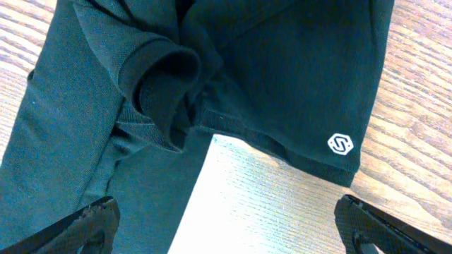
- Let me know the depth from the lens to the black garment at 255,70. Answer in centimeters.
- Approximately 17.5 centimeters
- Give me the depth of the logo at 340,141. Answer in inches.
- Approximately 7.3 inches
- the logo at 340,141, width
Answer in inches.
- Approximately 0.7 inches
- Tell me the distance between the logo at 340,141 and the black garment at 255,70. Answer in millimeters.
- Approximately 90 millimeters
